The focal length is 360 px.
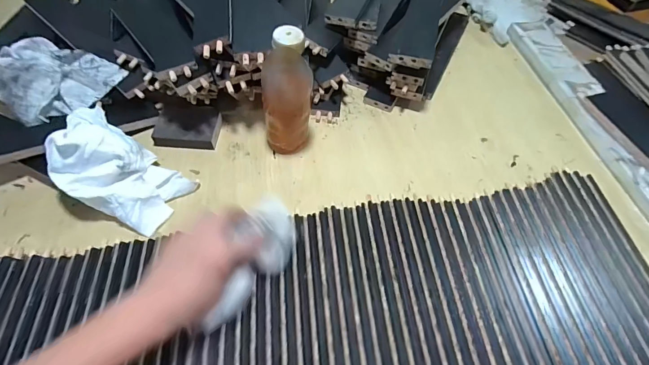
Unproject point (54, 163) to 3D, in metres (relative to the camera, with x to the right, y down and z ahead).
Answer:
(-0.361, -0.026, 0.480)

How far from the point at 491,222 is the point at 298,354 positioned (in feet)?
0.983

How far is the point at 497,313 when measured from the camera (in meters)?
0.413

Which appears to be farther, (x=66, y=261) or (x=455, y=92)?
(x=455, y=92)

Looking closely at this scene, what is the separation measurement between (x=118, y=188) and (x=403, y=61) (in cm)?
46.5

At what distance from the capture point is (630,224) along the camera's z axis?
542mm

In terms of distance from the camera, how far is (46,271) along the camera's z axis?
42.4 cm

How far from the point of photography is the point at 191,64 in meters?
0.527

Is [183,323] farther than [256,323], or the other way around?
[256,323]

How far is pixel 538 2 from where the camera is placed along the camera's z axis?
0.921m

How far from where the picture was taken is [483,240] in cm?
46.5

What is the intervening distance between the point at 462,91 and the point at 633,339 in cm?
46.5

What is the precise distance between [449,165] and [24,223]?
647 mm

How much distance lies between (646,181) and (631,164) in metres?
0.033

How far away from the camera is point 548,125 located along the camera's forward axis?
25.24 inches

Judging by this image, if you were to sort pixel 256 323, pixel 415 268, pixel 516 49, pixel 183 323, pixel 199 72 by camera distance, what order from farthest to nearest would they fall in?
1. pixel 516 49
2. pixel 199 72
3. pixel 415 268
4. pixel 256 323
5. pixel 183 323

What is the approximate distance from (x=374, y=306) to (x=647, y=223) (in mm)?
445

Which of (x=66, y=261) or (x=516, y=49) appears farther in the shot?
(x=516, y=49)

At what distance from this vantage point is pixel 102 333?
0.959 feet

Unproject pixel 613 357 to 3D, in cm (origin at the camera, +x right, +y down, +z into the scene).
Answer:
(31.3, 18.9, 38.8)

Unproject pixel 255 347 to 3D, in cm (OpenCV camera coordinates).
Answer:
(-7.4, 17.7, 38.4)

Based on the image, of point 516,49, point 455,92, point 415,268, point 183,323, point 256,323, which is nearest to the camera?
point 183,323

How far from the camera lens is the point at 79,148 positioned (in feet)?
1.546
